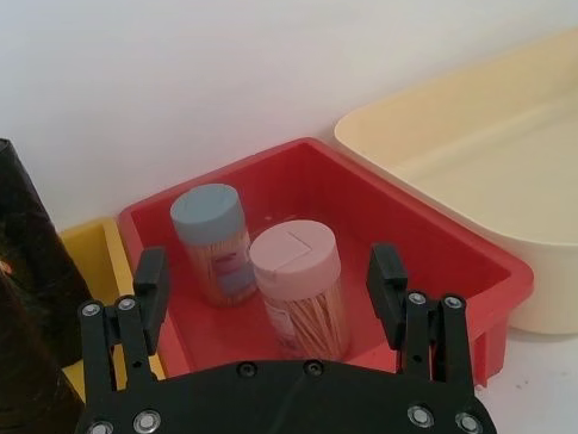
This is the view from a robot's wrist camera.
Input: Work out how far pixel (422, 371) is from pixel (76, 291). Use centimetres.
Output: Estimated: 26.9cm.
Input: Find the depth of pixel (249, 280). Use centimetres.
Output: It's about 35.2cm away.
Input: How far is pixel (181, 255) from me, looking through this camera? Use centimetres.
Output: It's about 38.9cm away.
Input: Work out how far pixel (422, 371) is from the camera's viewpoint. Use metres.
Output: That's 0.132m.
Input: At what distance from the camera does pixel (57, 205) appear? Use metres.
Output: The camera is 0.349m from pixel (57, 205).
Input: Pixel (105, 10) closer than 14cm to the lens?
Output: No.
